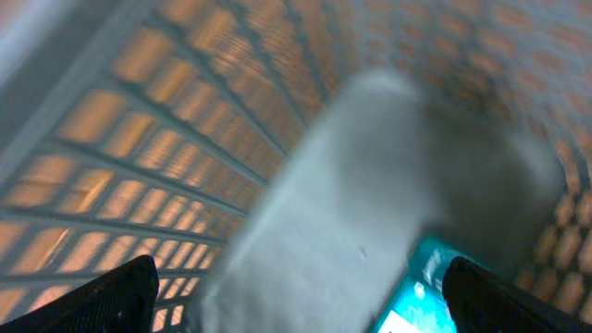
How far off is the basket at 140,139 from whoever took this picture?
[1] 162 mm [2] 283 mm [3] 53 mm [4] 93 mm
1
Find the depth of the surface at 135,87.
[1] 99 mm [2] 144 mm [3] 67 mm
2
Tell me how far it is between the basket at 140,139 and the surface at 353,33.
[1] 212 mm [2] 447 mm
1
